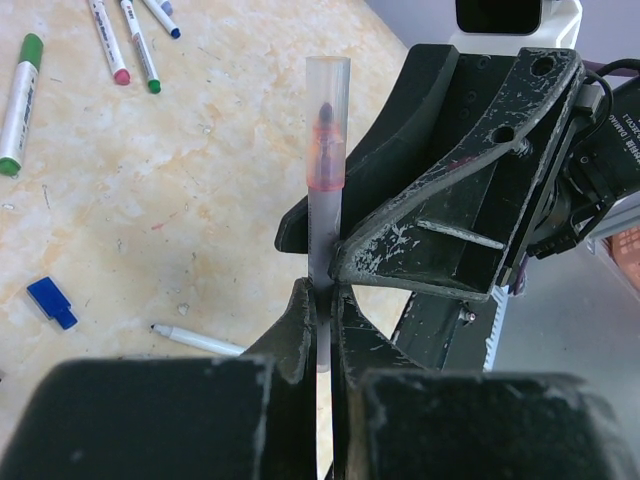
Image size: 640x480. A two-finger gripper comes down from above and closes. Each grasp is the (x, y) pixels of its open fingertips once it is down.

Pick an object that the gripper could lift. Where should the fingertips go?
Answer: [[23, 325], [82, 289]]

